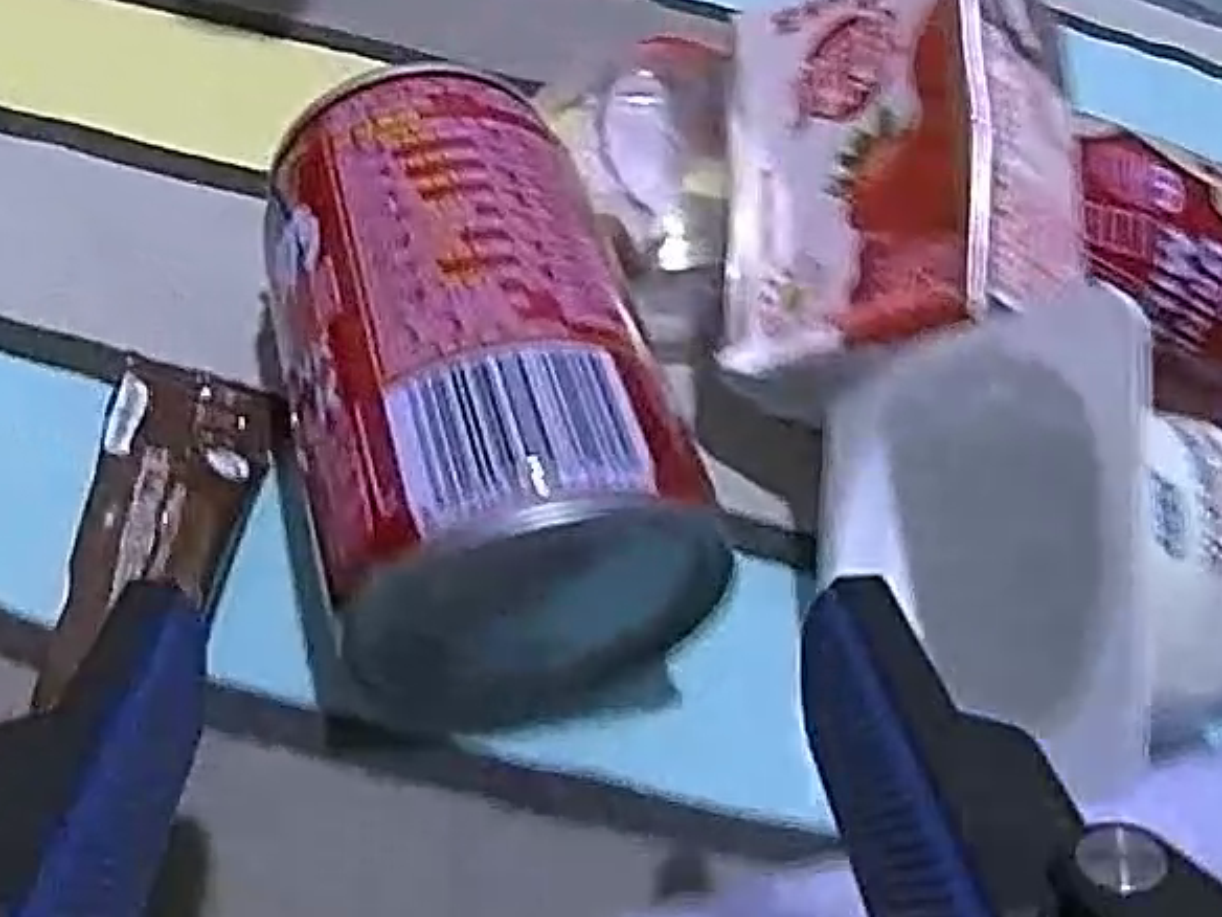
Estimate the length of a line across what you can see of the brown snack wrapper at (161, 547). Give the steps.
Physical span: about 2.2 cm
Edges: (78, 524), (226, 565)
Span in the image = sqrt((226 - 78)^2 + (565 - 524)^2) = 154 px
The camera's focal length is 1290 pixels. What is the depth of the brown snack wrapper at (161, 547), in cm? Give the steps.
Distance from the camera = focal length * physical span / span in the image = 1290 * 2.2 / 154 = 18.4 cm
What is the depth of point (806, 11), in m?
0.214
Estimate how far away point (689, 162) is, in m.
0.220
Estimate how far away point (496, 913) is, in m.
0.149
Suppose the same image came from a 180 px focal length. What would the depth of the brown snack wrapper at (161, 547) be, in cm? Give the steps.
Distance from the camera = focal length * physical span / span in the image = 180 * 2.2 / 154 = 2.6 cm
